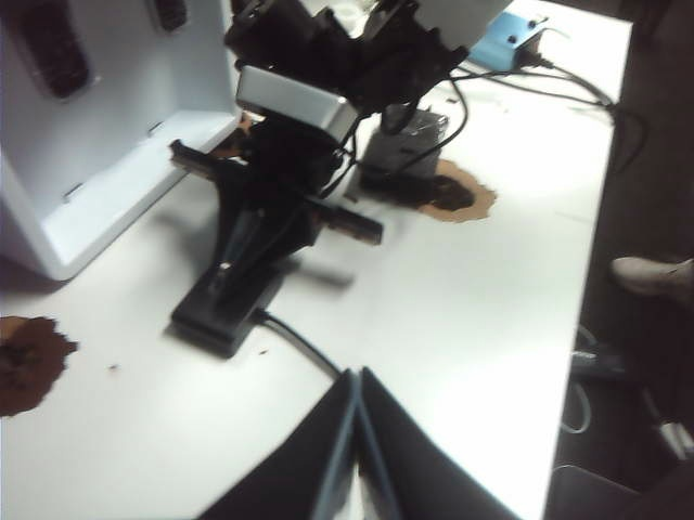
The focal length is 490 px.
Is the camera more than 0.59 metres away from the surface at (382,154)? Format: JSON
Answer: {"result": false}
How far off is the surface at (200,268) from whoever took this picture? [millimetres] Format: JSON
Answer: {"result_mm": 392}
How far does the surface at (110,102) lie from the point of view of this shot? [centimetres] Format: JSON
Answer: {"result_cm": 40.8}
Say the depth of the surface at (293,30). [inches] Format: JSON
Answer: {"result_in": 12.9}
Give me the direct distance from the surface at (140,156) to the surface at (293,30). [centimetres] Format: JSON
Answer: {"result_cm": 19.7}
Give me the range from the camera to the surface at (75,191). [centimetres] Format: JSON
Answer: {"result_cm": 40.8}
